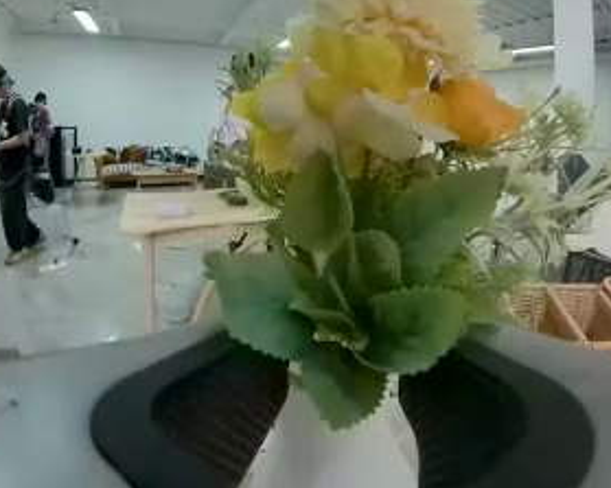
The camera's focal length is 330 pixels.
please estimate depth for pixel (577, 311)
34.6 centimeters
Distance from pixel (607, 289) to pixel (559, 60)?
238.5 centimeters
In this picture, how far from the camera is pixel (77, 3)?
348.6 centimeters
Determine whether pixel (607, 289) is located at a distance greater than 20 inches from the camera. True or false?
false
